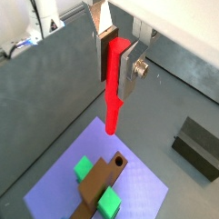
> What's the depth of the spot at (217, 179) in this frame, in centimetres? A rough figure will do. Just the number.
39
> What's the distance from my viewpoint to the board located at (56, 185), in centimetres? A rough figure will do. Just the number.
32
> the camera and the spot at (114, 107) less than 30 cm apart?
Yes
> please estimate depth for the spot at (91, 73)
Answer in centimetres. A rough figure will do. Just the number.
50
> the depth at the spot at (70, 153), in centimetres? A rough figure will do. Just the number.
36
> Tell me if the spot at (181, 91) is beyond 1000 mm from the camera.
No
